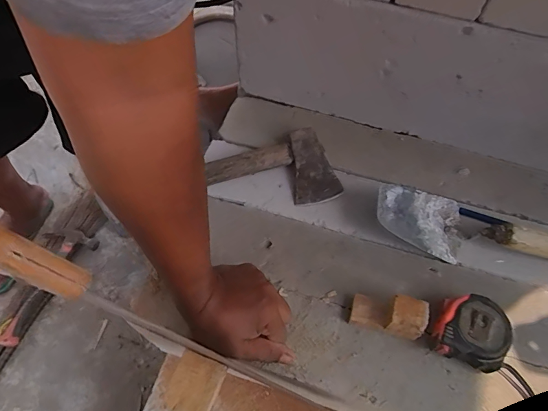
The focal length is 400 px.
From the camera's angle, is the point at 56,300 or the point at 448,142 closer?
the point at 448,142

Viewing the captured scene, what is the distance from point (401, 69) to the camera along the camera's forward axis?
530mm

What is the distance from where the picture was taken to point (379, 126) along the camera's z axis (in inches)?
25.00

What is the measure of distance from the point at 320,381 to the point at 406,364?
0.345ft

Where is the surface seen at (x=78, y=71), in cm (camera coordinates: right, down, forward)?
(-10.5, -7.2, 21.4)

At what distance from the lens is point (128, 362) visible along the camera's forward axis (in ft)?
2.778

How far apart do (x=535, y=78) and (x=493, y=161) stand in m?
0.149

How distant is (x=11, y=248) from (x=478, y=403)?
48.7 centimetres

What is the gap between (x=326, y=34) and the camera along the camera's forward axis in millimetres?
528

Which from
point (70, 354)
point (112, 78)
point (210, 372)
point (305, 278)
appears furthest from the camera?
point (70, 354)

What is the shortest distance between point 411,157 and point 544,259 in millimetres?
228

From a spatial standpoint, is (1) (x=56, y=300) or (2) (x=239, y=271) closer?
(2) (x=239, y=271)

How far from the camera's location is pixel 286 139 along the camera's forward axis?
1.970 ft

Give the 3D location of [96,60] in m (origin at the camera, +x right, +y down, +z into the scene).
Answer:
(-0.093, -0.076, 0.209)

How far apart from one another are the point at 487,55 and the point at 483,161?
179mm

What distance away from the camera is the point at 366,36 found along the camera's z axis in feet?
1.685

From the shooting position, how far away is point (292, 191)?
0.580 m

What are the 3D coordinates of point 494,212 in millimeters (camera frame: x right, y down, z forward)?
(320, 11, 573)

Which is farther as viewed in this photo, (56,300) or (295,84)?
(56,300)

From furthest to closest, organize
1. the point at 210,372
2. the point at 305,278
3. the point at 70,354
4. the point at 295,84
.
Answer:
the point at 70,354, the point at 295,84, the point at 305,278, the point at 210,372

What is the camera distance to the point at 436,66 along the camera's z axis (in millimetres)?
521

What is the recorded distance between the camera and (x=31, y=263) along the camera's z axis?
260 millimetres

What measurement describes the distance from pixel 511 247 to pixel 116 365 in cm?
77.9
